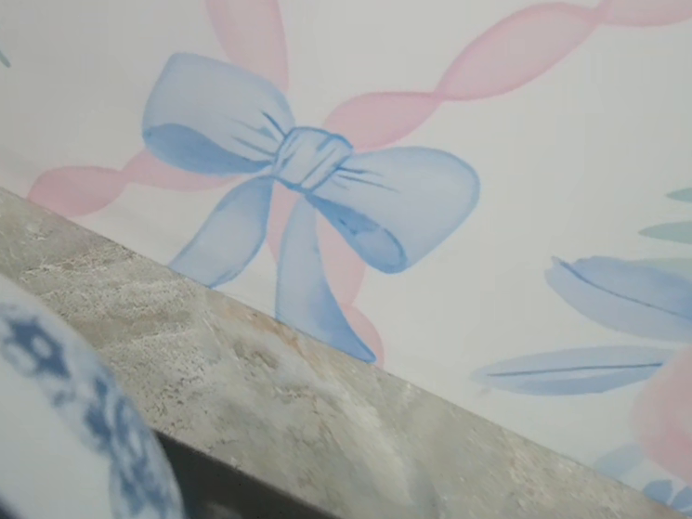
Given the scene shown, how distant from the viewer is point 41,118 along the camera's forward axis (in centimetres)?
23.8

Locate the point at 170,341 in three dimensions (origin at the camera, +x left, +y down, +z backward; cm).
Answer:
(7.4, 3.2, -25.5)

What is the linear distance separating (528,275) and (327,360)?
0.10m

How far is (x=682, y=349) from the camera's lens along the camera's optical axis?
0.35 m

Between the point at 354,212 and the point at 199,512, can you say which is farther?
the point at 354,212

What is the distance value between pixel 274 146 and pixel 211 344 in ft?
0.28

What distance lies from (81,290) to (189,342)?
0.05 m

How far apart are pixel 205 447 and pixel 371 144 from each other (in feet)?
0.43

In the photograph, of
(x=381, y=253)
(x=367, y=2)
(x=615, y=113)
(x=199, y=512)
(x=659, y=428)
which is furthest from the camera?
(x=659, y=428)

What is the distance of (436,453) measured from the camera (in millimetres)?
318

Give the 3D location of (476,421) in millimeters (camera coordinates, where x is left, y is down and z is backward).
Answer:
(-60, 75, -353)

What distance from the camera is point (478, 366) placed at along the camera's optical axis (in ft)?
1.14

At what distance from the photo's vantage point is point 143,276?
26.8 cm

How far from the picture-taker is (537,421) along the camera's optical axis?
372mm

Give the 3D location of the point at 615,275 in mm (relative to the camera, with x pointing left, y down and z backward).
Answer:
(-112, 5, -316)

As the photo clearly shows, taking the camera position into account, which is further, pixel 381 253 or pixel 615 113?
pixel 381 253

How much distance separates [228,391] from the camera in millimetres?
259

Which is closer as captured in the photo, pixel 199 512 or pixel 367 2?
pixel 199 512

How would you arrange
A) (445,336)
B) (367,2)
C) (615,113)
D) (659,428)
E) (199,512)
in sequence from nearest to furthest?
(199,512) < (367,2) < (615,113) < (445,336) < (659,428)

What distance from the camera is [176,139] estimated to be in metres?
0.25

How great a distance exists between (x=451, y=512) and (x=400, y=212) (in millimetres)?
123

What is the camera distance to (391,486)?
28.6 cm

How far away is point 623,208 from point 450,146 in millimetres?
78
